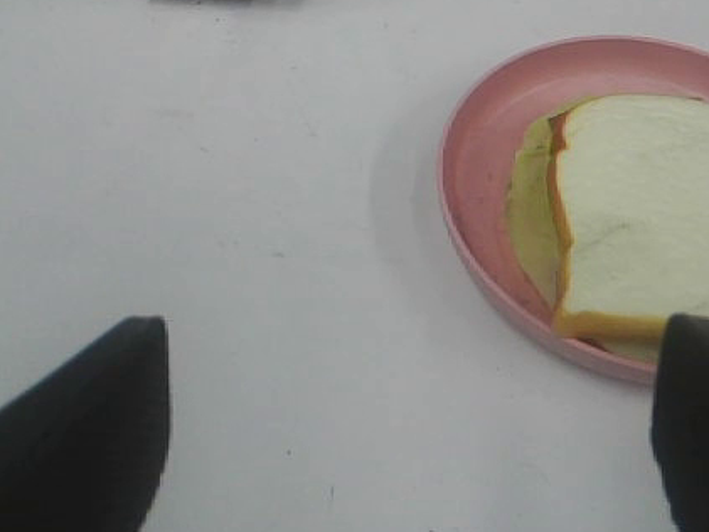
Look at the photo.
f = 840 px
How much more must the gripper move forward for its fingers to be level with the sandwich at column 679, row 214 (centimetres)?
roughly 24.2 cm
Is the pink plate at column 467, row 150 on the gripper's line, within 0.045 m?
nope
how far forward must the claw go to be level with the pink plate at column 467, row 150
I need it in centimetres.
roughly 32.1 cm
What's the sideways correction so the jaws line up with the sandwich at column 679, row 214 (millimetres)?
124 mm to the right
